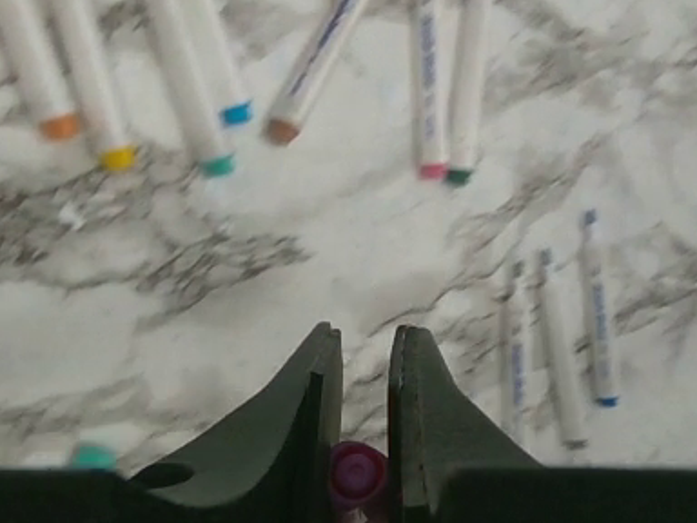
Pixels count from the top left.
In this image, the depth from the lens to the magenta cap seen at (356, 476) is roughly 4.8 inches.
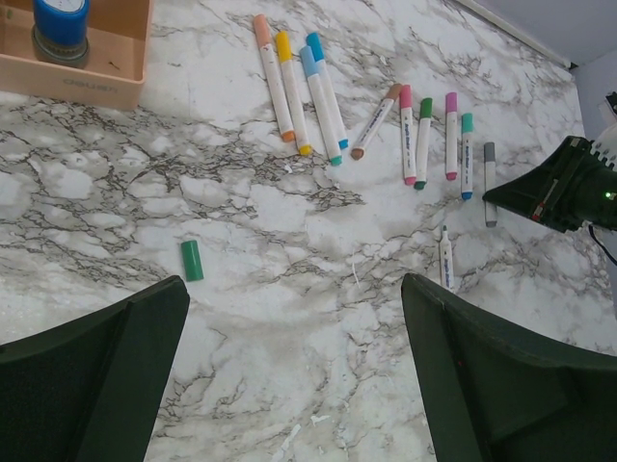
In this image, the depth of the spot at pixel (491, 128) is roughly 21.4 inches.
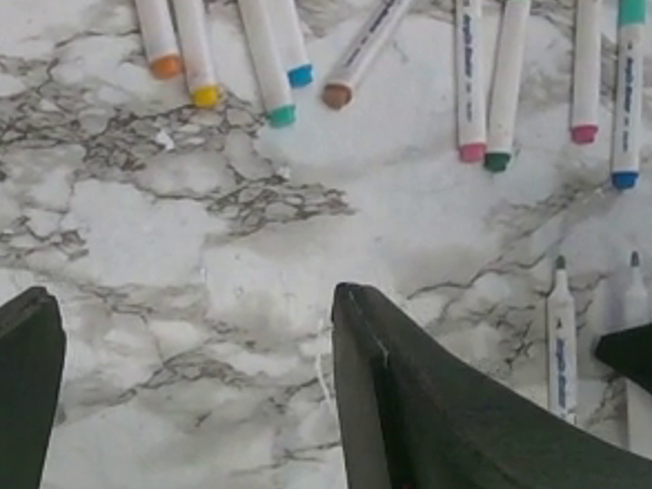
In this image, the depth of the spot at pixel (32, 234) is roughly 12.6 inches.
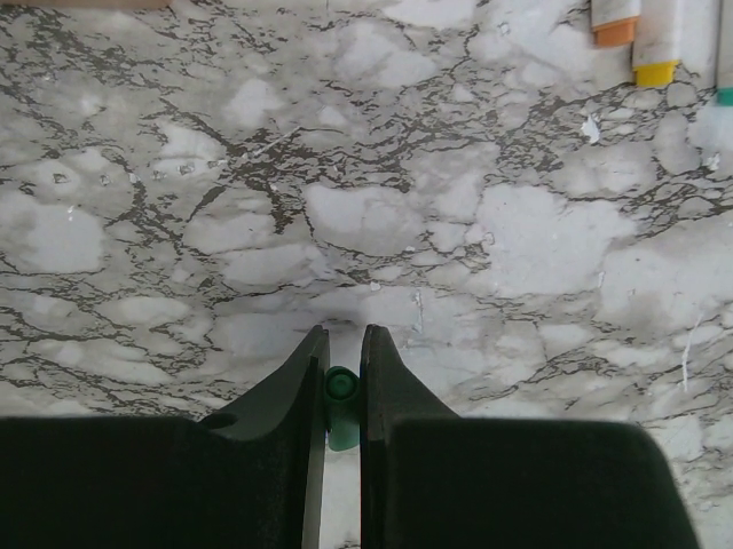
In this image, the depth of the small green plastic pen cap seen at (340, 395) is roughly 4.9 inches.
